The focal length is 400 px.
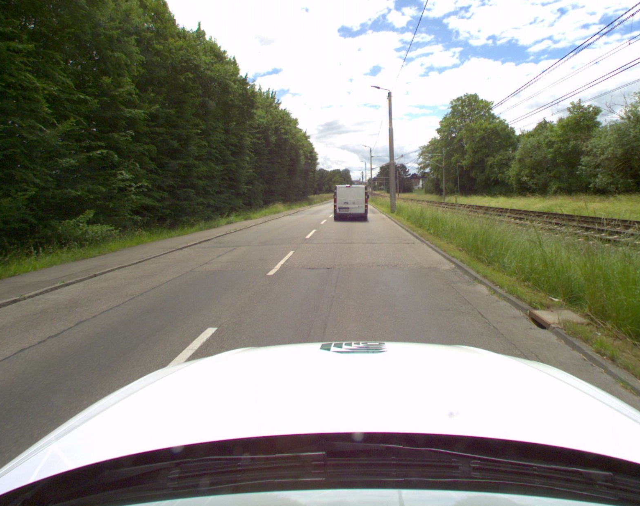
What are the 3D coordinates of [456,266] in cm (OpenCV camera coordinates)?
(284, 26, 819)

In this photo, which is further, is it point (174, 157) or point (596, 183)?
point (596, 183)

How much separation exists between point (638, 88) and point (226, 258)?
3709cm

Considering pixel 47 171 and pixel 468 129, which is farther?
pixel 468 129

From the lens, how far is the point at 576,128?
37630mm

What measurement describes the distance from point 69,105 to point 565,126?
42563mm

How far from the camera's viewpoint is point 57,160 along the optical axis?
12592 millimetres

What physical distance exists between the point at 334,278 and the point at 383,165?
56083 mm

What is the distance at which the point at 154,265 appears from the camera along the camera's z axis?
9.61 meters

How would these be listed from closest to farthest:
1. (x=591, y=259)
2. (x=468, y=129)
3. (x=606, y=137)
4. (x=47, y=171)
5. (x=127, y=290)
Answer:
(x=591, y=259), (x=127, y=290), (x=47, y=171), (x=606, y=137), (x=468, y=129)

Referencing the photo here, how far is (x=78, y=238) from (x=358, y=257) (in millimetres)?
9660

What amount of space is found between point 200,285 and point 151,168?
12.9 meters

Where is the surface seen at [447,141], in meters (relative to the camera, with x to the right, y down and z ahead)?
(23.95, -20.59, 71.04)

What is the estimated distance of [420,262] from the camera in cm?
858

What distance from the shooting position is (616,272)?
449 centimetres

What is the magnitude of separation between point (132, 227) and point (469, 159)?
52628 millimetres

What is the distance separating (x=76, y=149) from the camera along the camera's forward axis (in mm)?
13727

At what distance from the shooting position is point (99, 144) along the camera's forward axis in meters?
14.0

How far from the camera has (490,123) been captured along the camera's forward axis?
65.1 meters

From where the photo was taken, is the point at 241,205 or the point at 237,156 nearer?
the point at 237,156

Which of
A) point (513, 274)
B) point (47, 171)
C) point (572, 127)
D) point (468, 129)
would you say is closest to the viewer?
point (513, 274)

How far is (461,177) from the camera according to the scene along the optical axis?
70.9 m

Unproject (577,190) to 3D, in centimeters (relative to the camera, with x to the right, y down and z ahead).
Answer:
(2637, -626, 3838)
